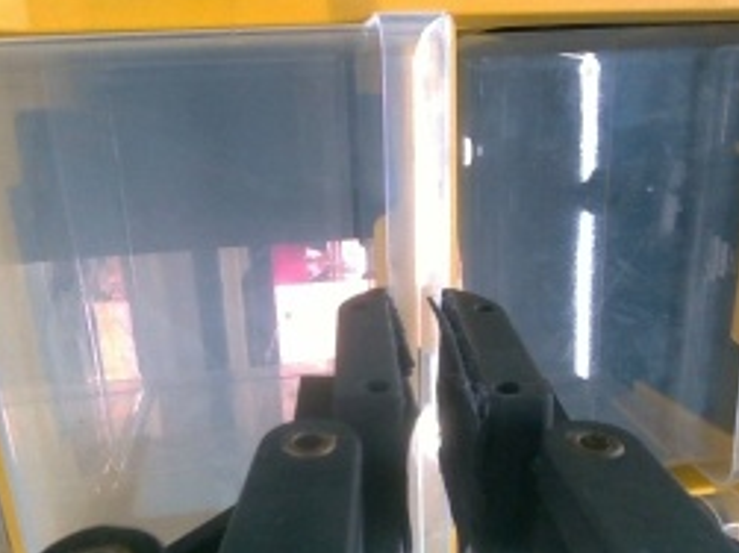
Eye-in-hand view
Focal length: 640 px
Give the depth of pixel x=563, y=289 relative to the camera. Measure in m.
0.165 m.
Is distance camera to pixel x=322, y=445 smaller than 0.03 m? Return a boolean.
False
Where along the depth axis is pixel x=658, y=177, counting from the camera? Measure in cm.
15.8 cm.
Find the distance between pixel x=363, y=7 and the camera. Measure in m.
0.123 m.
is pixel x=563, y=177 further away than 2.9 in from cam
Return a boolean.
True
